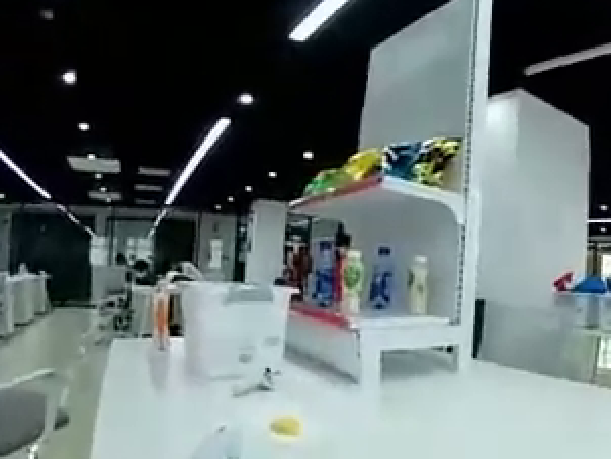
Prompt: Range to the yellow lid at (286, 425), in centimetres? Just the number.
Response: 71.3

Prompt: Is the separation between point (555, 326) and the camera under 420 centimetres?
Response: yes

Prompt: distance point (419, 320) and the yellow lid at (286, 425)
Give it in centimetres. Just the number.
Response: 55.1

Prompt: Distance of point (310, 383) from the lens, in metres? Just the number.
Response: 1.042

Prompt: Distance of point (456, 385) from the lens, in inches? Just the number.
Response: 39.6

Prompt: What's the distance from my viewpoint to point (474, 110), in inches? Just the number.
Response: 49.1

